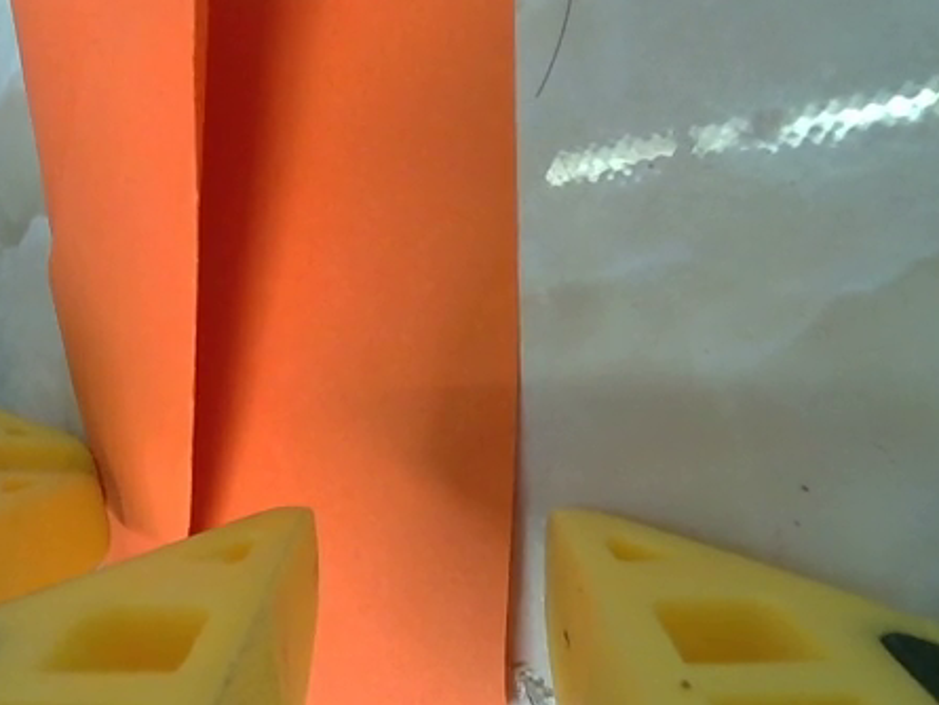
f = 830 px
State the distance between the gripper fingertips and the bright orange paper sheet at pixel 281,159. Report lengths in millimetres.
51

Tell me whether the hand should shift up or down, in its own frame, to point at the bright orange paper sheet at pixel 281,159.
up

